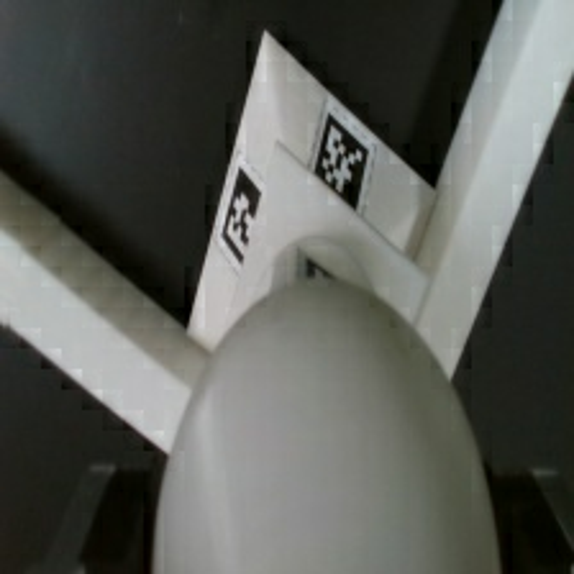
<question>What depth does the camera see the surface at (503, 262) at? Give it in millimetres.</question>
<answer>197 millimetres, roughly.</answer>
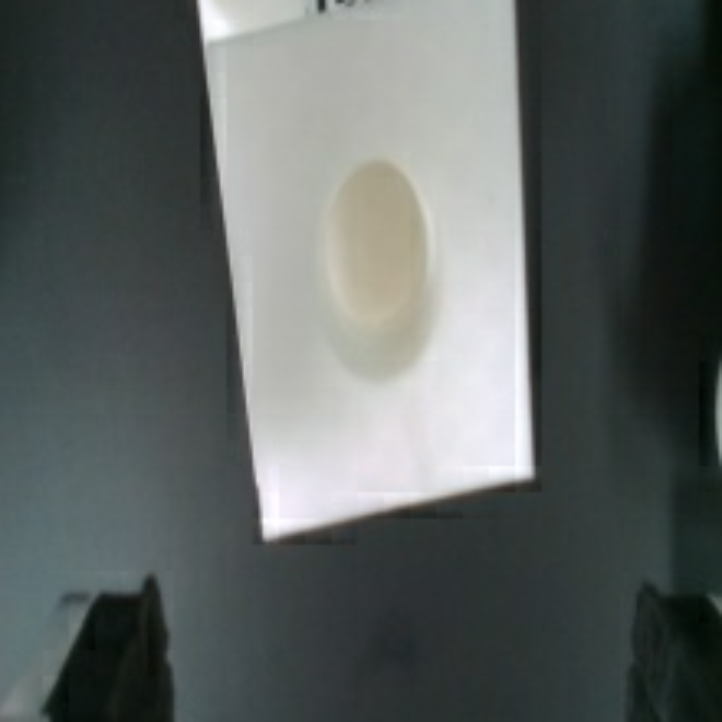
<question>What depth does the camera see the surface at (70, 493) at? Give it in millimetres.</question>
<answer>173 millimetres, roughly.</answer>
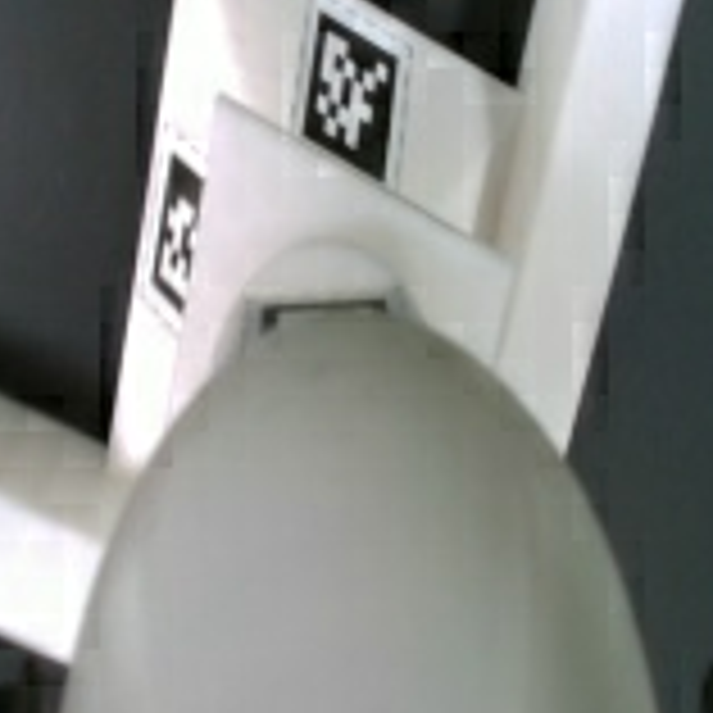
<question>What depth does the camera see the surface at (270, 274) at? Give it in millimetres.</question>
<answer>129 millimetres, roughly.</answer>
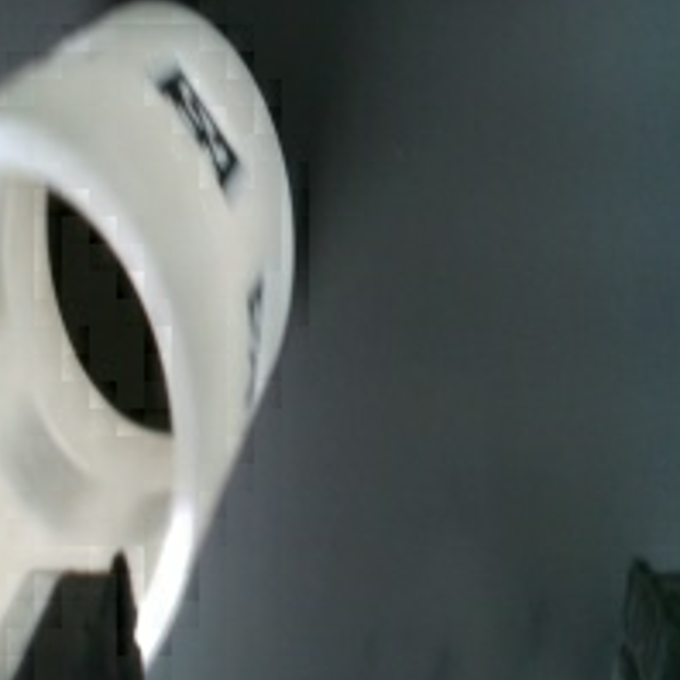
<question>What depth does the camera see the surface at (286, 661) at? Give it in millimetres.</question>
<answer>220 millimetres, roughly.</answer>
